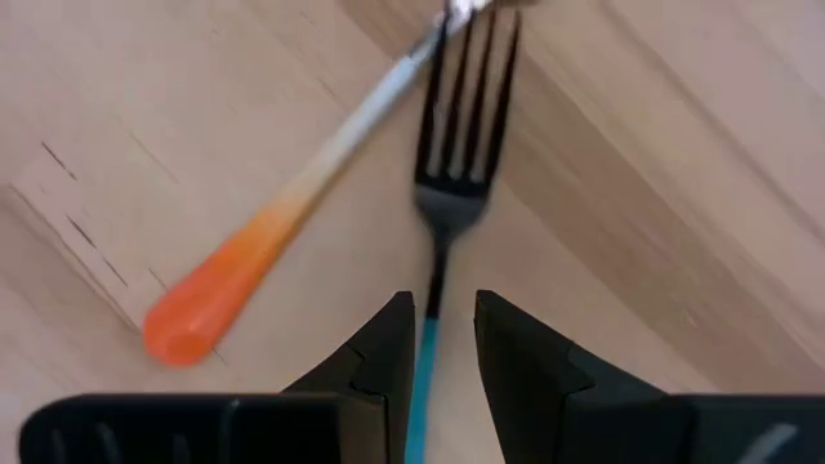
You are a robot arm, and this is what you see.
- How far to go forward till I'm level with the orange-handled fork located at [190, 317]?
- 0.4 inches.
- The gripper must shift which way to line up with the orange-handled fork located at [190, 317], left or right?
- Left.
